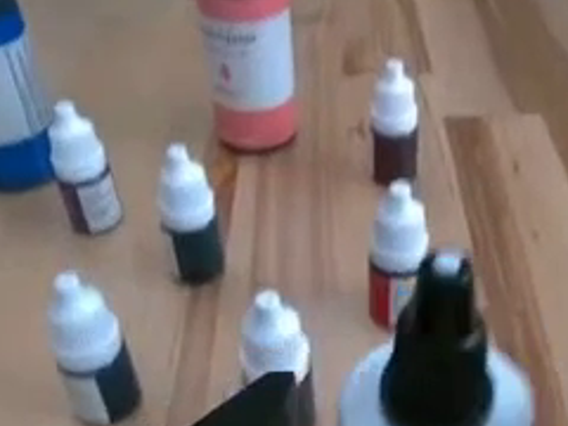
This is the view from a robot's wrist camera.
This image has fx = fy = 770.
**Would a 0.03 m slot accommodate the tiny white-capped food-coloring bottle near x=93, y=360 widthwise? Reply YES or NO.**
YES

